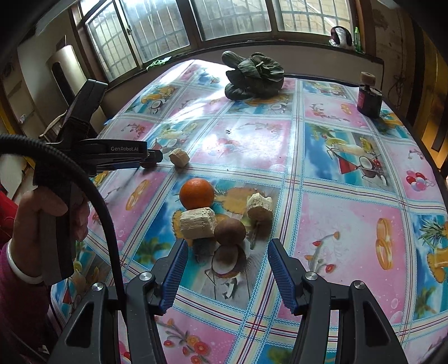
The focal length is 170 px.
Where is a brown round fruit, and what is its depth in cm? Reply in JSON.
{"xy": [230, 231], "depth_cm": 13.8}
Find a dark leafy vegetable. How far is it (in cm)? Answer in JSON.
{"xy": [253, 76], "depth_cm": 30.5}
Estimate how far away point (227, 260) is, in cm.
14.3
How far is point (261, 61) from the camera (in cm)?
32.4
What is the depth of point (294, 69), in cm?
84.1
